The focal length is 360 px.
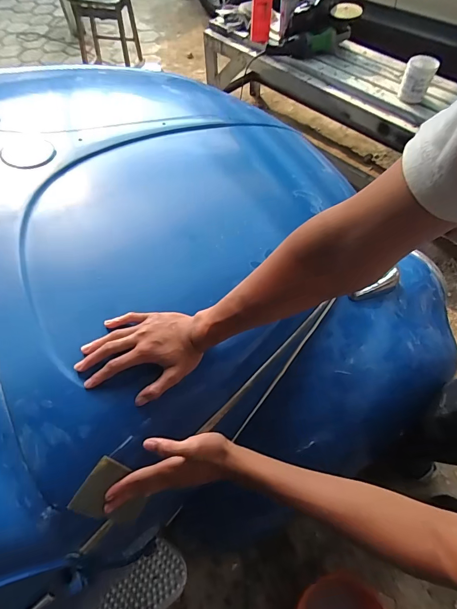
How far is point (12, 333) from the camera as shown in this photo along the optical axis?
0.512 metres

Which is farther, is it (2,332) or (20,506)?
(2,332)

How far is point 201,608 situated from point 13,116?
4.400 feet

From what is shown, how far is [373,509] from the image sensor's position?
379 mm

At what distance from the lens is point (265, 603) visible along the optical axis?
103.7 cm

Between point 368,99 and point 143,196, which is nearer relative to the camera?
point 143,196

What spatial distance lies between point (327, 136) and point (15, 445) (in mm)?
2246

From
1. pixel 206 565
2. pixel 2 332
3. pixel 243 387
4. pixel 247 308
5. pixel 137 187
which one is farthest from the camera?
pixel 206 565

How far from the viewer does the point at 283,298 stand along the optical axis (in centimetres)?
37.0

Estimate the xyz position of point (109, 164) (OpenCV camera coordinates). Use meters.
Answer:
(-0.237, -0.278, 0.708)

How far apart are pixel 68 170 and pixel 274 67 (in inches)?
55.98

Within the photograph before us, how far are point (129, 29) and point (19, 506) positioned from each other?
263.6 cm

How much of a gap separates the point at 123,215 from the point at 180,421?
47.8 cm

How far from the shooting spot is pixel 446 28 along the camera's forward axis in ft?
5.337

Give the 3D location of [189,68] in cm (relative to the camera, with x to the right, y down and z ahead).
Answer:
(-27.0, -165.3, 248.6)

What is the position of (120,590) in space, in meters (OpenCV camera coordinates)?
(-0.276, 0.727, 0.903)

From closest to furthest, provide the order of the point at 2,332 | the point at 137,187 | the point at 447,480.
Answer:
the point at 2,332
the point at 137,187
the point at 447,480

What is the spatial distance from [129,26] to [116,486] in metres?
2.600

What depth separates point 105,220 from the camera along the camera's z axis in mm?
758

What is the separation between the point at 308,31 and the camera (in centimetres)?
150.3

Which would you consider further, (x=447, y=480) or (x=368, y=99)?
(x=368, y=99)

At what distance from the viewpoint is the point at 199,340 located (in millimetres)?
478

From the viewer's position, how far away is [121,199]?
773mm
